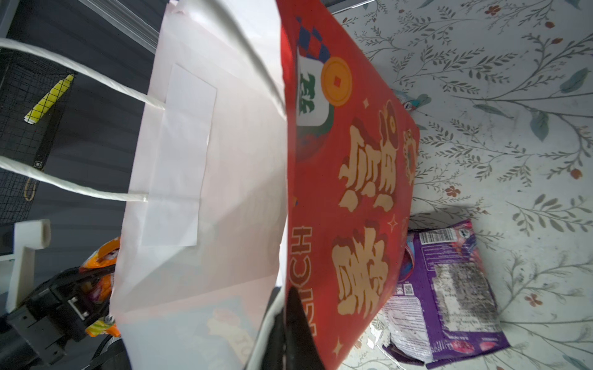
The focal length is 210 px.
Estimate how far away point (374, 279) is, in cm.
15.6
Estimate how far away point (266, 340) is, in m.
0.07
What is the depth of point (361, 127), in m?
0.13
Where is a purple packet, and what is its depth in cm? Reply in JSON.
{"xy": [441, 312], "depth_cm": 22.3}
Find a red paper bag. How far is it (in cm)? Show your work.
Position in the image: (353, 130)
Opposite edges: (346, 34), (357, 338)
Size in pixels = sqrt((357 - 346)**2 + (338 - 34)**2) = 304 px
Physical size ~ 17.4 cm
Distance = focal length * physical size / size in pixels = 210 * 17.4 / 304 = 12.0 cm
